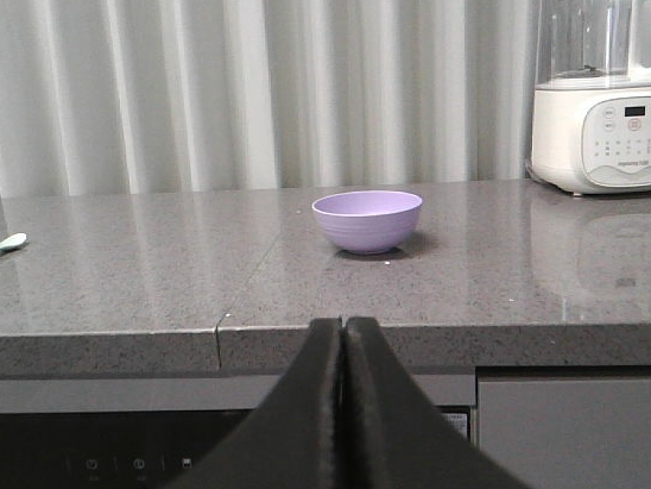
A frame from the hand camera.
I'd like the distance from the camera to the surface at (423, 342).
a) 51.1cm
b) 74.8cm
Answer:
a)
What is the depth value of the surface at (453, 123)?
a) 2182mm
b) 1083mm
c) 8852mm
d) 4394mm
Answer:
b)
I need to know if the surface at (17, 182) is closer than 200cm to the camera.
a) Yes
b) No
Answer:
a)
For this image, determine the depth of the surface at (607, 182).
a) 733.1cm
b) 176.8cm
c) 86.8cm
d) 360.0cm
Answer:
c)
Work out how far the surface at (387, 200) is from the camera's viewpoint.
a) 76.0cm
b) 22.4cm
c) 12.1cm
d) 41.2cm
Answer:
a)
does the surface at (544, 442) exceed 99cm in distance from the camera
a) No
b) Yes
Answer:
a)
